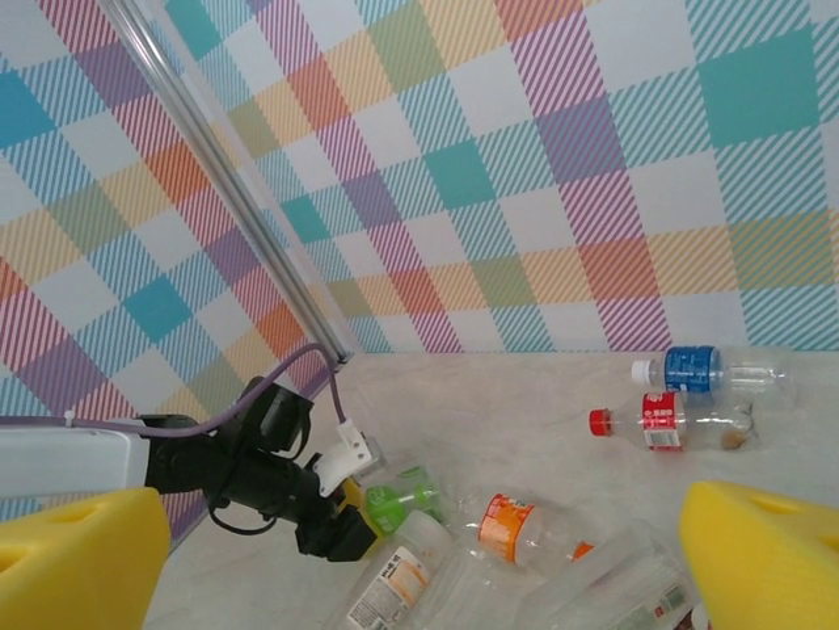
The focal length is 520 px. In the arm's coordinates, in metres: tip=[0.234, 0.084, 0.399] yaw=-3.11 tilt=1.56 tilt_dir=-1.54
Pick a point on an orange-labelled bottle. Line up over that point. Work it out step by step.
Orange-labelled bottle: pixel (506, 526)
Spot straight below the gripper: below the image
Error right in the image ~ -0.052 m
Error up in the image ~ 0.289 m
Image right, in the arm's axes = (cos(yaw), sin(yaw)) = (cos(-3.11), sin(-3.11)) = (-1.000, -0.032)
Image up, in the arm's axes = (-sin(yaw), cos(yaw)) = (0.032, -1.000)
Move = error right * image right + error up * image up = -0.052 * (-1.000, -0.032) + 0.289 * (0.032, -1.000) = (0.061, -0.287) m
Goal = tip + move = (0.234, 0.084) + (0.061, -0.287) = (0.295, -0.203) m
Distance to move = sqrt(0.061**2 + (-0.287)**2) = 0.293 m
Lined up already (within 0.02 m)? 0.293 >= 0.02, so no
